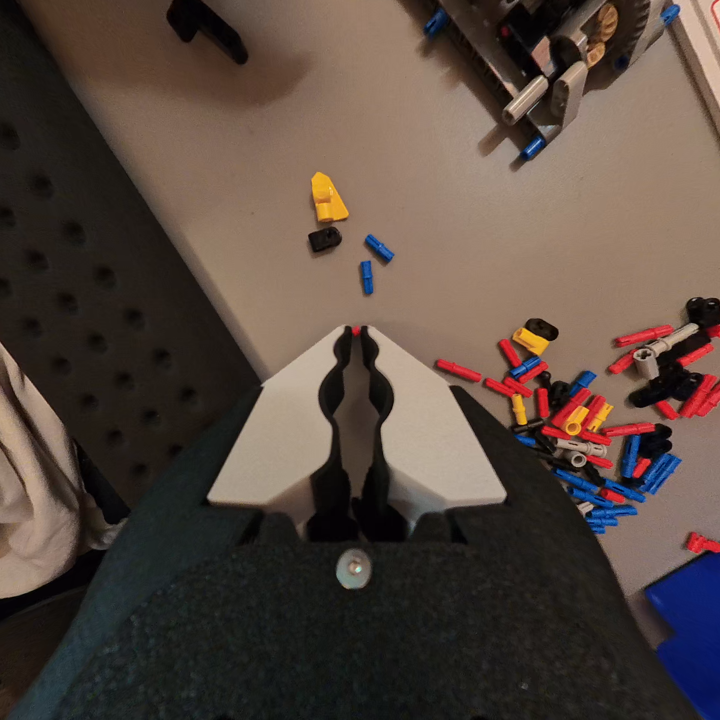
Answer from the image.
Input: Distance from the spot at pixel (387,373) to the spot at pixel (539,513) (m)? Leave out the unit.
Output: 0.06
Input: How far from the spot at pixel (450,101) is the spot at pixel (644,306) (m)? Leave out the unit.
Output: 0.13
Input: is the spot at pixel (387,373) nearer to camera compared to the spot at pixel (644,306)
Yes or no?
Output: yes
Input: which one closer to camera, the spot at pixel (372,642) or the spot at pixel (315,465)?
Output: spot at pixel (372,642)
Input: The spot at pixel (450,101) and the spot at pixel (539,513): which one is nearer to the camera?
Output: spot at pixel (539,513)
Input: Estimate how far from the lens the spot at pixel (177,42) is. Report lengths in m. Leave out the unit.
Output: 0.14
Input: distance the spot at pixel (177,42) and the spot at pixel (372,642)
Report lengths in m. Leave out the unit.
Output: 0.22
